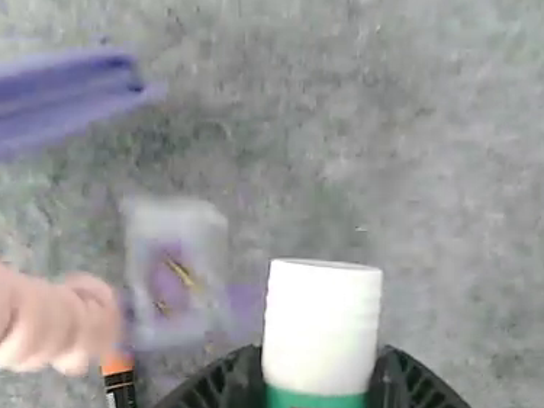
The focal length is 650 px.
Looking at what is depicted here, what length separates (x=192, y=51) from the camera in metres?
0.285

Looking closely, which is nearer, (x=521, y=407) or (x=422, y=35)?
(x=521, y=407)

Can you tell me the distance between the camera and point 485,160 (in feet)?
0.776

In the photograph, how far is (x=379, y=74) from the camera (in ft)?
0.844

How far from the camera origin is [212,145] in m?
0.273

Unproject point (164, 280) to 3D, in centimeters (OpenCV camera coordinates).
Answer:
(-4.2, 3.1, 26.5)

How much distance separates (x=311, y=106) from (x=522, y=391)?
0.134 m

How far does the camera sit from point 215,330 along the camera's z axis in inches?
9.99

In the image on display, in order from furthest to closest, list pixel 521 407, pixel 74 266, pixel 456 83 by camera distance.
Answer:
pixel 74 266 → pixel 456 83 → pixel 521 407

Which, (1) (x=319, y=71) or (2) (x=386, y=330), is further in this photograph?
(1) (x=319, y=71)

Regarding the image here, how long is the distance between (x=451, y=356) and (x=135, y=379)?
0.123 meters

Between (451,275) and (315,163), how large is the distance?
0.226 feet

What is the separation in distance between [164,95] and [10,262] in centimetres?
9.5

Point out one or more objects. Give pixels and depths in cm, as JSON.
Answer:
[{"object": "glue stick", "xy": [318, 327], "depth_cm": 11.9}]

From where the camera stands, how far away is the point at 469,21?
251mm

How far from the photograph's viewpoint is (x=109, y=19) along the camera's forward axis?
0.989 feet

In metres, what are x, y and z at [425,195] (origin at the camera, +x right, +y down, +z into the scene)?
(0.057, -0.004, 0.240)

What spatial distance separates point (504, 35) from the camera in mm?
245
